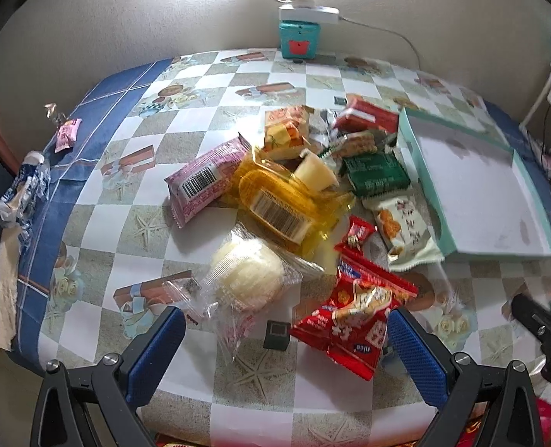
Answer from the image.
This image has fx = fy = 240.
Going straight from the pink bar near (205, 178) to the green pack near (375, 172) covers 170 millimetres.
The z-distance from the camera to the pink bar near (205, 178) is 216 millimetres.
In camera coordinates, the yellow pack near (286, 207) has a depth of 190 millimetres.
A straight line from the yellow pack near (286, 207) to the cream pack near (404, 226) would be 117 millimetres long.
